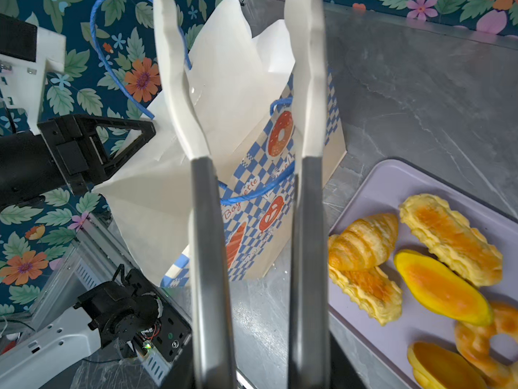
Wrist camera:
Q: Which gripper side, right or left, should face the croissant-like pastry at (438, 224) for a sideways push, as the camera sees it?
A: right
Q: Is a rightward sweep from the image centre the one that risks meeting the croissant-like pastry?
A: yes
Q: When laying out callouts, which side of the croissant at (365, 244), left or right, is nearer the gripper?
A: left
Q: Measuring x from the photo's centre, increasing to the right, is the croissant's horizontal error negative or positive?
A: positive
